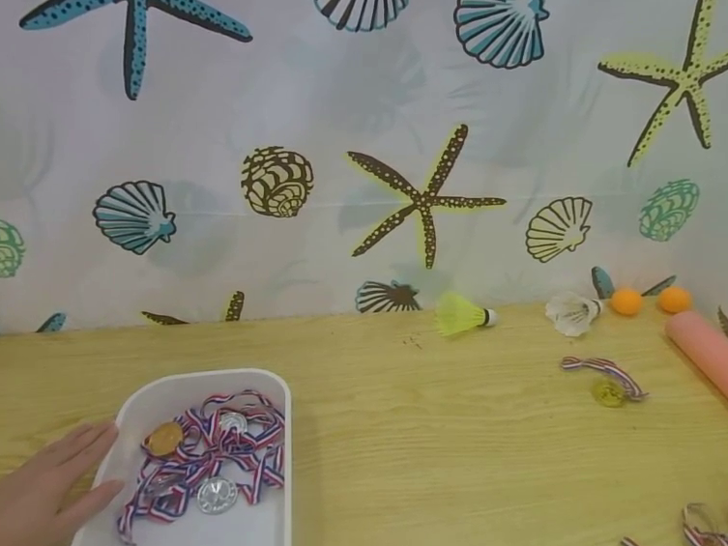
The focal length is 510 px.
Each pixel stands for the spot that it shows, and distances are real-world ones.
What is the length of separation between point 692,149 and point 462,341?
1.284ft

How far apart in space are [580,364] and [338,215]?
36.3 cm

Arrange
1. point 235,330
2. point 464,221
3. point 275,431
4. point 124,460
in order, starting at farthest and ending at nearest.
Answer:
point 235,330 > point 464,221 > point 275,431 > point 124,460

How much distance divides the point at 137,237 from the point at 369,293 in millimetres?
302

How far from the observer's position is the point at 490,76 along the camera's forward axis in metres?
0.529

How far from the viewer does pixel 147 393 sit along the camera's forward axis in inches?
21.05

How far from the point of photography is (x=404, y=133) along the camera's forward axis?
567mm

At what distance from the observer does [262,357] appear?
0.662 m

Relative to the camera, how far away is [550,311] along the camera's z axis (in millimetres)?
706

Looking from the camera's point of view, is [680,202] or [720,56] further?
[680,202]

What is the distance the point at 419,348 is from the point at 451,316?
0.207ft

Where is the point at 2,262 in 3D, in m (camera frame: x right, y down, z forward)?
(-0.434, -0.015, 0.634)

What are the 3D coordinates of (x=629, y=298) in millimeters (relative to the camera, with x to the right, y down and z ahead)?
(376, 39, 717)

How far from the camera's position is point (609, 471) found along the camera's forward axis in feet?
1.697

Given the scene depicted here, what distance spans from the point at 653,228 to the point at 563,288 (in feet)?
0.487

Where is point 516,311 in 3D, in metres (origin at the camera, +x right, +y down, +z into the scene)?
(0.212, 0.060, 0.712)

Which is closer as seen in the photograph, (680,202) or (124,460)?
(124,460)

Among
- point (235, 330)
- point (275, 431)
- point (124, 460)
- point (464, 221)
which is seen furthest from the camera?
point (235, 330)

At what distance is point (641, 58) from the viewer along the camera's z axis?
0.532 m

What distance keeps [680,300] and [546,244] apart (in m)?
0.226

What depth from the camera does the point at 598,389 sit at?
606mm

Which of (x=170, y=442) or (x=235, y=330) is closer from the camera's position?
(x=170, y=442)

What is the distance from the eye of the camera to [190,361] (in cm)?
67.0
